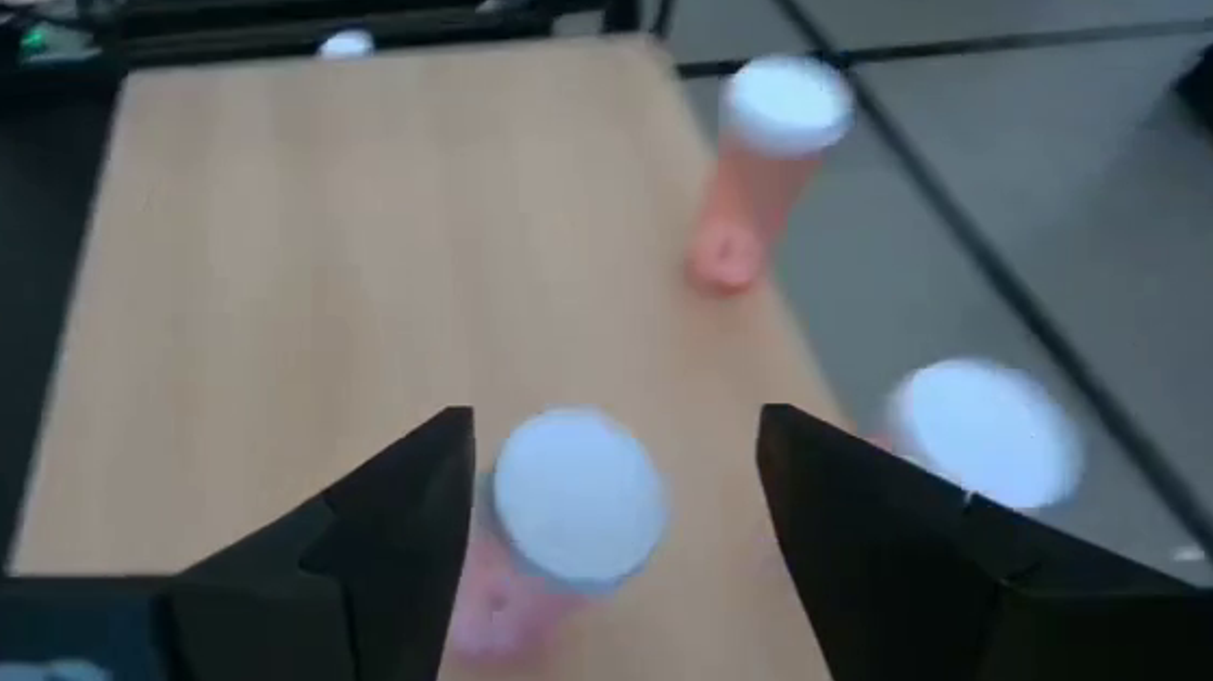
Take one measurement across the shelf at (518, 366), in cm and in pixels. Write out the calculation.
Real span ≈ 20.1 cm
Endpoints: (57, 366), (816, 366)
Apparent span = 816 − 57 = 759 px
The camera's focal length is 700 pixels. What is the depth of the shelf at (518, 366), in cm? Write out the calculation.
Distance = focal length × real span / apparent span = 700 × 20.1 / 759 = 18.5 cm
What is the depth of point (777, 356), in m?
0.193
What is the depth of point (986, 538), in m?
0.063
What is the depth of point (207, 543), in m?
0.155
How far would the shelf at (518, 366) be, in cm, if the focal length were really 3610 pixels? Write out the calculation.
Distance = focal length × real span / apparent span = 3610 × 20.1 / 759 = 95.6 cm
